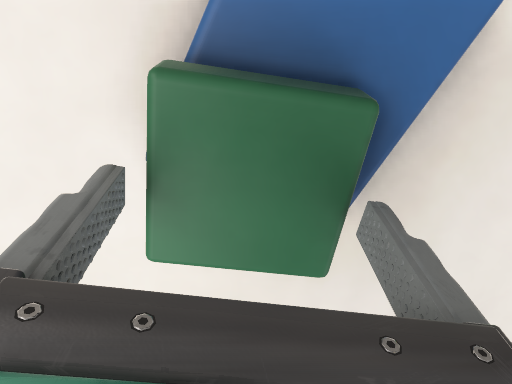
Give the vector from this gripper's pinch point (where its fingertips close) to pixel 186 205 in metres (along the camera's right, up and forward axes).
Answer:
(-0.029, -0.002, 0.004)

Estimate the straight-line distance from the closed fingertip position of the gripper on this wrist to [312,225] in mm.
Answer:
36

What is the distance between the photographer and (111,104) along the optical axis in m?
0.219

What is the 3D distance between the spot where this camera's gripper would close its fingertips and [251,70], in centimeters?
6.3

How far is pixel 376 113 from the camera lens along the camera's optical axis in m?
0.151

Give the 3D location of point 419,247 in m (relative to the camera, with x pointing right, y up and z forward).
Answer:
(0.062, -0.021, 0.134)

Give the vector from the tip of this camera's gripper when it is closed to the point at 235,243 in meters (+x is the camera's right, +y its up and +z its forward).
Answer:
(-0.007, -0.021, 0.015)

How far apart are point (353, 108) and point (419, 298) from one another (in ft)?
0.259

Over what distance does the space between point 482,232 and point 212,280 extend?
0.216 meters

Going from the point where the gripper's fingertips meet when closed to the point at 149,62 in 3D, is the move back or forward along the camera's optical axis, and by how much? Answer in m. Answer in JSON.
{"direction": "forward", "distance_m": 0.044}

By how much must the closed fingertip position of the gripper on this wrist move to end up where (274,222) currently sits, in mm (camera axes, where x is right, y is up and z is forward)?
(13, -10, 10)

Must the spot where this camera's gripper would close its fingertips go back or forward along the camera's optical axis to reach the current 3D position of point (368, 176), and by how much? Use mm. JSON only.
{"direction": "forward", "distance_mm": 34}

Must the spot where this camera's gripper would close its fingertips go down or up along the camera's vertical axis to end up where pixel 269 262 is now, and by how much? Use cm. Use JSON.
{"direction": "down", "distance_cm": 3.2}

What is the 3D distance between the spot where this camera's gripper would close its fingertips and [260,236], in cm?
2.3

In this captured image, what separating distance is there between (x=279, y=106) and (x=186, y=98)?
3.9 centimetres

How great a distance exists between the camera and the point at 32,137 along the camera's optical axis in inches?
8.94

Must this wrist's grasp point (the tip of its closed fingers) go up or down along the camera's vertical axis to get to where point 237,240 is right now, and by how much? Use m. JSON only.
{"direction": "down", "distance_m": 0.020}

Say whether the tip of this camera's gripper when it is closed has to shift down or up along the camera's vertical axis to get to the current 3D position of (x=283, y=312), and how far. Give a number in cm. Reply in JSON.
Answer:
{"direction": "down", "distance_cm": 2.1}

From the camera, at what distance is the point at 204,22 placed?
0.526 ft

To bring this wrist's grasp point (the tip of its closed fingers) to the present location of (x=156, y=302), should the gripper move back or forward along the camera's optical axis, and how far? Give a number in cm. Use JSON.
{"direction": "back", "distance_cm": 9.2}
